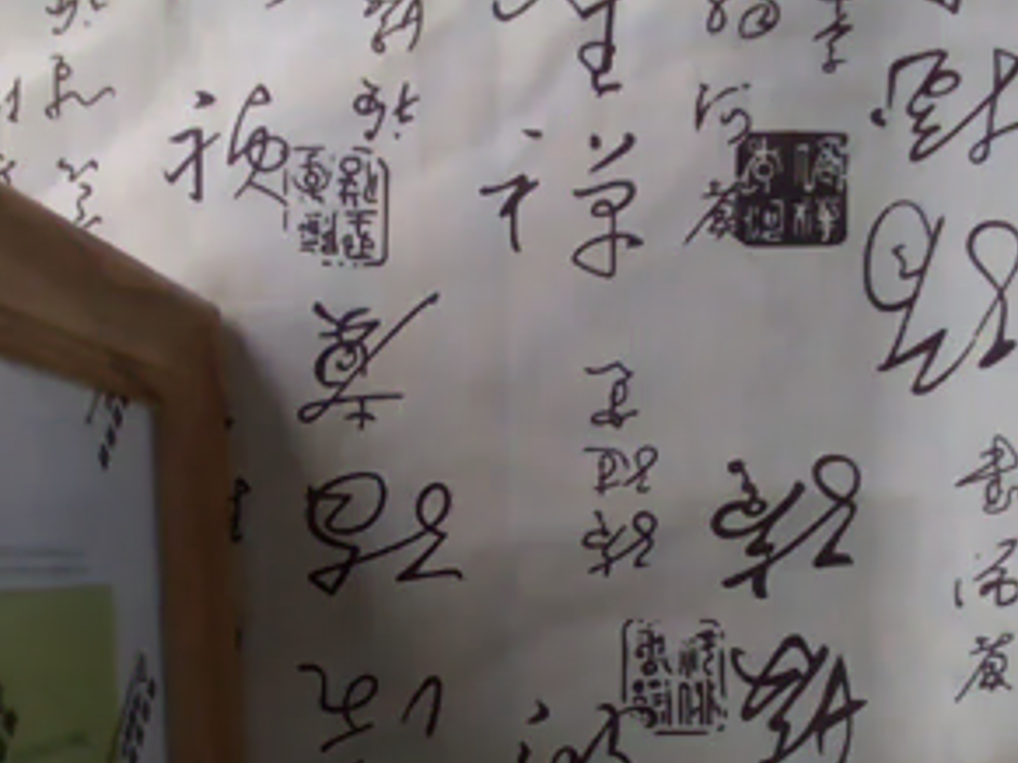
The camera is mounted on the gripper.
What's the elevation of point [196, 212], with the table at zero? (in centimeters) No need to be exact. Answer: 0
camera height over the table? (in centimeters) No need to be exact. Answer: 42
